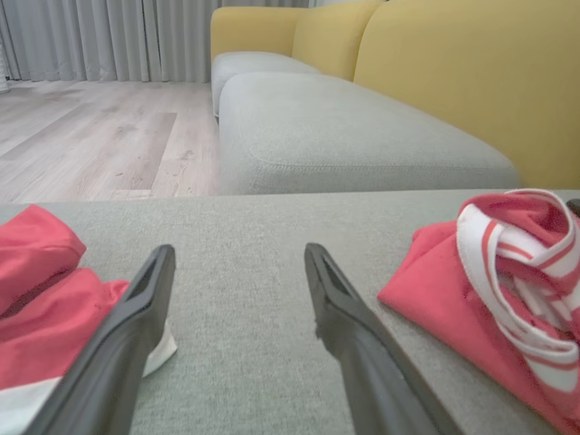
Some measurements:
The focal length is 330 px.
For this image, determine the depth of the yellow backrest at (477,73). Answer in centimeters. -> Around 86 centimeters.
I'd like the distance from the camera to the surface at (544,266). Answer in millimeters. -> Roughly 183 millimeters from the viewpoint.
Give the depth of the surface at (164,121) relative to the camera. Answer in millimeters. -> I'd say 1891 millimeters.
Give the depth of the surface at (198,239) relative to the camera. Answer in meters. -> About 0.27 meters from the camera.
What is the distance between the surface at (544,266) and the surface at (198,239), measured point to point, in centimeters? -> approx 22 centimeters
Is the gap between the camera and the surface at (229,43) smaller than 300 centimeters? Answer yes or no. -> Yes
